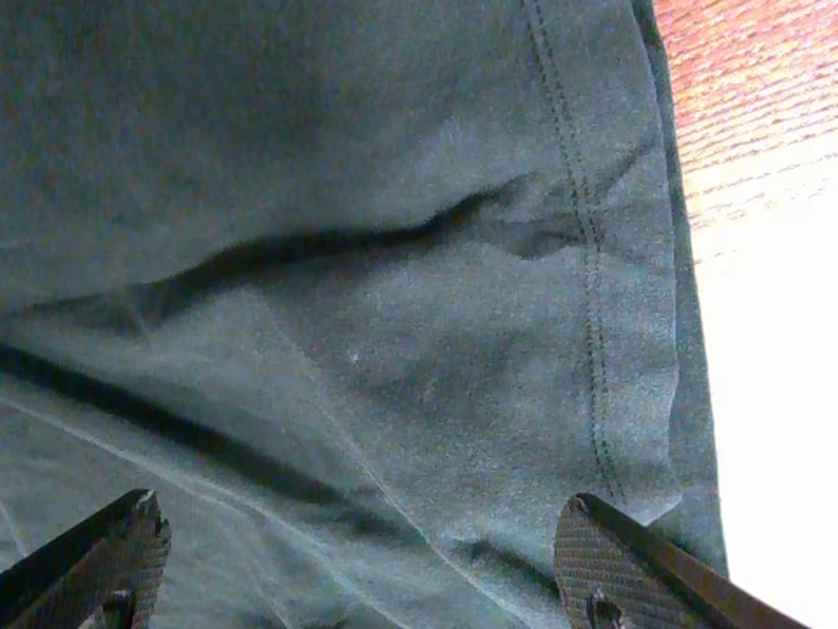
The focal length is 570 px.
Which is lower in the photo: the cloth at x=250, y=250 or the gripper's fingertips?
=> The gripper's fingertips
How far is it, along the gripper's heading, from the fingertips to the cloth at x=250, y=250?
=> 113 mm
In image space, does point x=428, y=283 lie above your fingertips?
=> Yes
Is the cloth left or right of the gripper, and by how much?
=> Left 38 mm
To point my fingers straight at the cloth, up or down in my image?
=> Up
